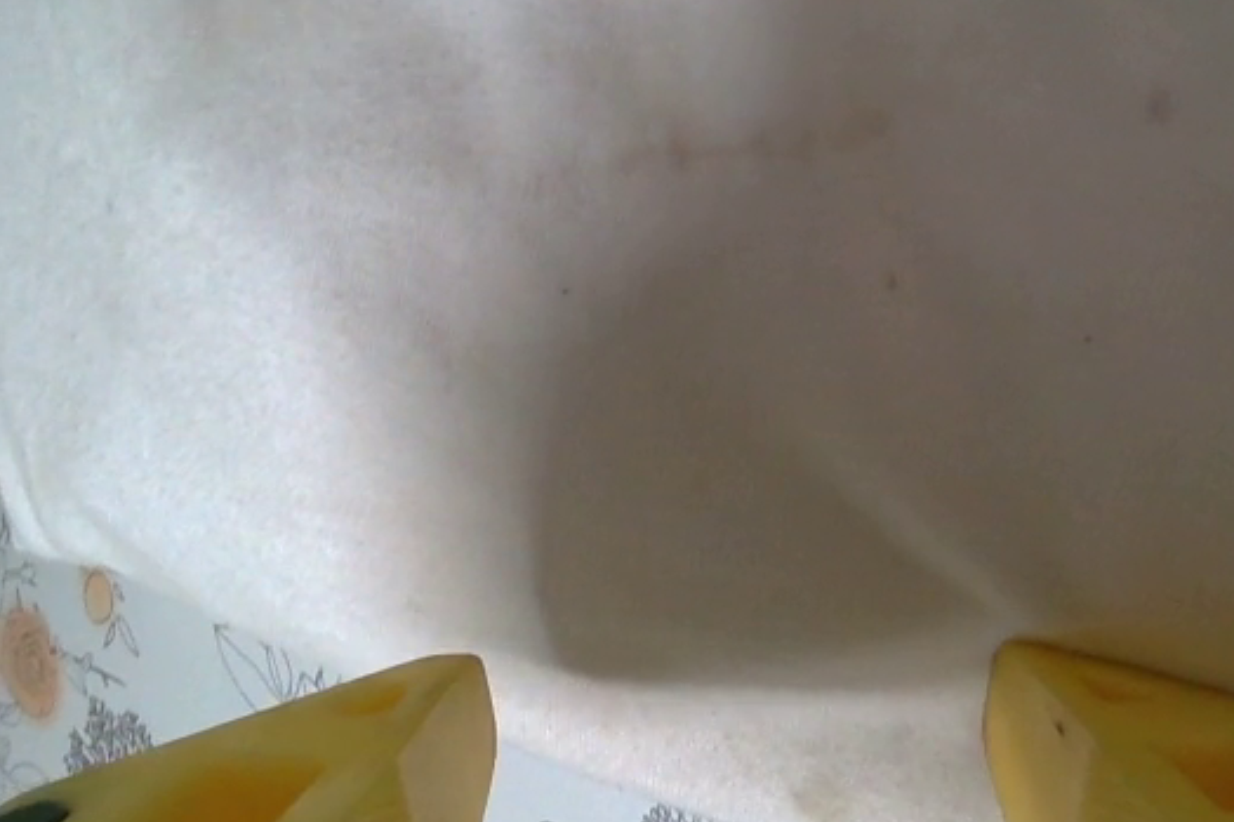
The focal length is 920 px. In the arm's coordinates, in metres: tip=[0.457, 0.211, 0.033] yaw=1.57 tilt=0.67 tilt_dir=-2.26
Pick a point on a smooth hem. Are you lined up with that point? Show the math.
Smooth hem: at (764, 778)
Where the gripper would land if it went straight down: (820, 641)
Error right in the image ≈ -0.010 m
Error up in the image ≈ -0.020 m
Image right, in the arm's axes = (cos(yaw), sin(yaw)) = (cos(1.57), sin(1.57)) = (0.001, 1.000)
Image up, in the arm's axes = (-sin(yaw), cos(yaw)) = (-1.000, 0.001)
Move = error right · image right + error up · image up = -0.010 · (0.001, 1.000) + (-0.020) · (-1.000, 0.001) = (0.020, -0.010) m
Target = tip + move = (0.457, 0.211) + (0.020, -0.010) = (0.477, 0.201) m
Length of the move = √(0.020² + (-0.010)²) = 0.022 m
Lined up (within 0.02 m)? 0.022 ≥ 0.02, so no
